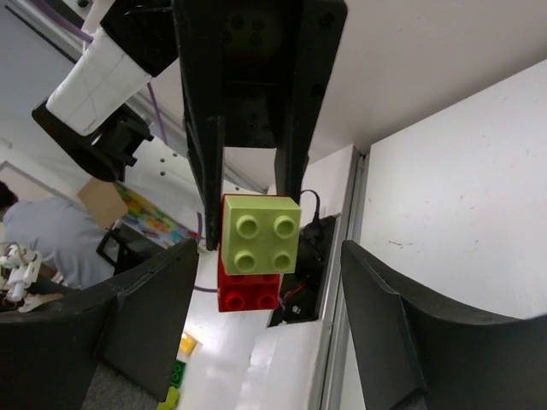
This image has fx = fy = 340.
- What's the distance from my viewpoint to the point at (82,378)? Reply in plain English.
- The point at (82,378) has a depth from the camera of 0.065 meters.
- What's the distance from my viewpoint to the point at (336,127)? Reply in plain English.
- The point at (336,127) has a depth from the camera of 0.707 meters.
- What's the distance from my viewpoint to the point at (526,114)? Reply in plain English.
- The point at (526,114) has a depth from the camera of 0.459 meters.
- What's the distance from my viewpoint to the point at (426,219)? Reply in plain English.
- The point at (426,219) has a depth from the camera of 0.474 meters.
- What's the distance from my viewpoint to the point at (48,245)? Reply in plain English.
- The point at (48,245) has a depth from the camera of 1.769 meters.
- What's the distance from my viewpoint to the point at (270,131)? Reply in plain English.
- The point at (270,131) has a depth from the camera of 0.216 meters.
